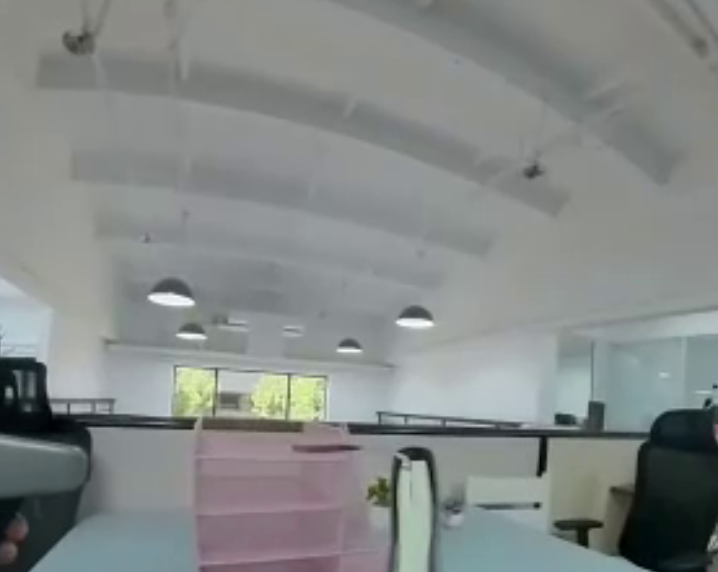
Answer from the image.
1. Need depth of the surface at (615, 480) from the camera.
61.5 in
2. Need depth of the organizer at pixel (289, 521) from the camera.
21.0 in
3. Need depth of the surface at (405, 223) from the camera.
202.5 in
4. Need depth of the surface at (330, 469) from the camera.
22.9 in
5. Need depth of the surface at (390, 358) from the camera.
264.3 in
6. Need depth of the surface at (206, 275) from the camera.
237.9 in
